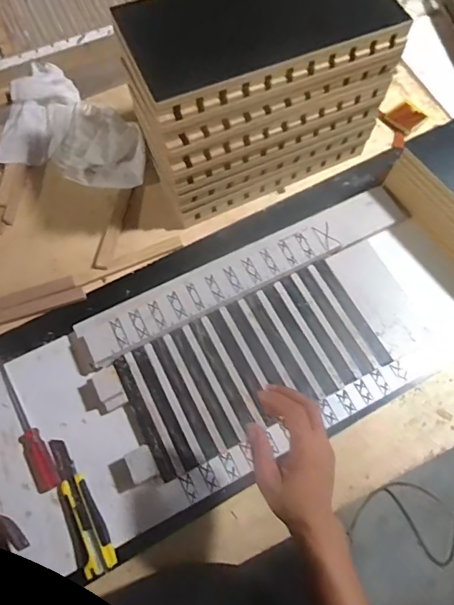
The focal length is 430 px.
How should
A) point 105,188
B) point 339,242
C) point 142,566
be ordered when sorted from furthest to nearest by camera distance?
1. point 105,188
2. point 339,242
3. point 142,566

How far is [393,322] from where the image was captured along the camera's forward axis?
64.8cm

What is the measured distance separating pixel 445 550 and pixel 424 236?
1064mm

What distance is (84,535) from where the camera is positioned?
539 mm

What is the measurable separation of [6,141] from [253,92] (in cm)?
49.2

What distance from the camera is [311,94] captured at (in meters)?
0.605

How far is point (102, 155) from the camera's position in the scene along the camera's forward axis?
754 mm

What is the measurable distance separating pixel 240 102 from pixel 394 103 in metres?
0.435

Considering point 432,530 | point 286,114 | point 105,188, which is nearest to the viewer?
point 286,114

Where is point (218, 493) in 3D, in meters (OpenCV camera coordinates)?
(-0.011, 0.260, 0.586)

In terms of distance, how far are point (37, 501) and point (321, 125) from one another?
0.678 metres

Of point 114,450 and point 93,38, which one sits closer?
point 114,450

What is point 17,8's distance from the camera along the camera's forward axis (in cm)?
88.8

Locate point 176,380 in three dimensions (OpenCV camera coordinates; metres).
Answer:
(-0.073, 0.112, 0.623)

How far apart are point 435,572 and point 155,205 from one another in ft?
4.254

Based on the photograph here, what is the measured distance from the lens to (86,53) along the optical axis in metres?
0.839

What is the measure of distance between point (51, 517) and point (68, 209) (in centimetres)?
48.1

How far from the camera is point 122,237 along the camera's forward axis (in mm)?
731

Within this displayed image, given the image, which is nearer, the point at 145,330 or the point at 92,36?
the point at 145,330

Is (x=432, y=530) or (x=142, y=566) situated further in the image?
(x=432, y=530)

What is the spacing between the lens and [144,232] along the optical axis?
29.12 inches

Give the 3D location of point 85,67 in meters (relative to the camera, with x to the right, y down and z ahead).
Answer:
(-0.278, -0.463, 0.849)

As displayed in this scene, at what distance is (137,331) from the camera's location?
2.020ft
